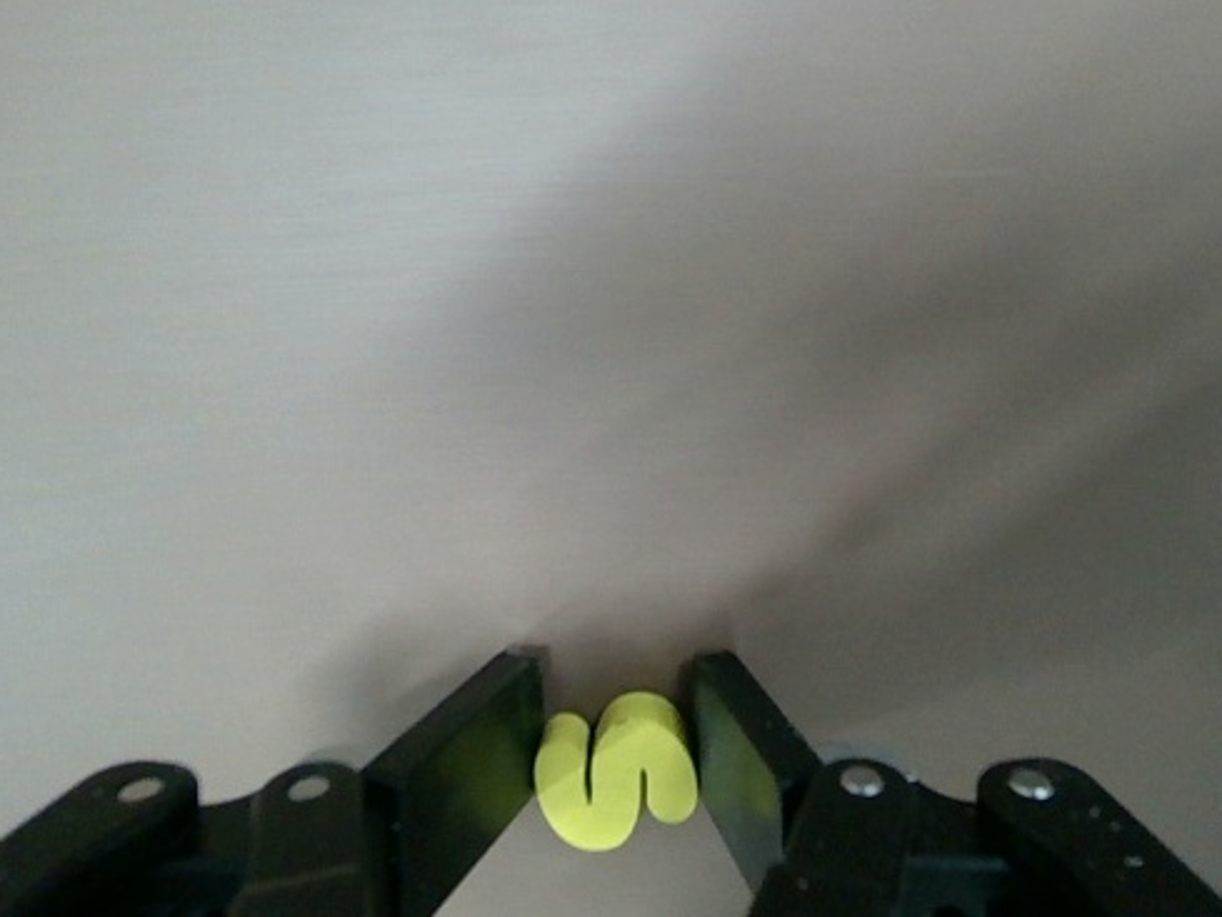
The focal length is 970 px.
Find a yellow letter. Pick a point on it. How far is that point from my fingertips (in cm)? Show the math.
Where the fingertips would meet: pixel (614, 695), depth ≈ 16.4 cm
Yellow letter: pixel (586, 790), depth ≈ 14.0 cm
Forward = object depth - fingertip depth = 14.0 - 16.4 = -2.4 cm
Right of the fingertips ≈ -0.3 cm
Down from the fingertips ≈ 0.5 cm
Straight-line distance = √(forward² + right² + down²) = √((-2.4)² + (-0.3)² + 0.5²) = 2.5 cm
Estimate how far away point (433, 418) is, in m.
0.146
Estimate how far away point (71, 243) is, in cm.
14.5
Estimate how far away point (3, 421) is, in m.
0.150
